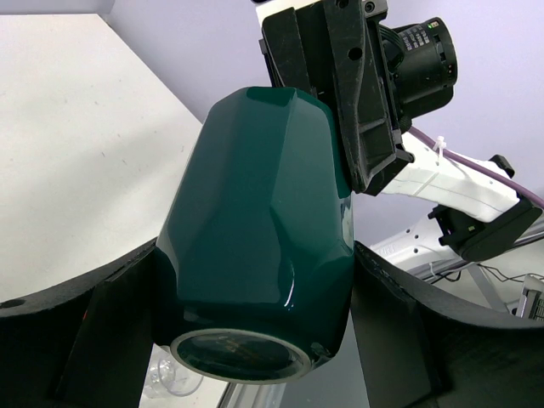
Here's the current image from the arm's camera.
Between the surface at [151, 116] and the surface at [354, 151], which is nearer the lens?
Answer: surface at [354, 151]
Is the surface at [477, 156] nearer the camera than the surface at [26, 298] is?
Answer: nope
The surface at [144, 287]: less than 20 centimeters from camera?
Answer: yep
